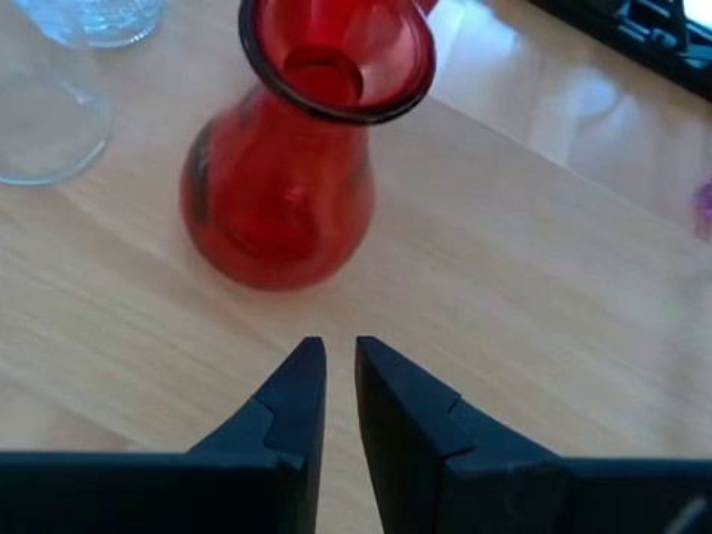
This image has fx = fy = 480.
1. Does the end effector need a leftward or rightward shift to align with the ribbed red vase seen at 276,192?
left
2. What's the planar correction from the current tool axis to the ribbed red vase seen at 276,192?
15 mm left, 30 mm up
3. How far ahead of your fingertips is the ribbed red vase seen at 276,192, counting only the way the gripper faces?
42 mm
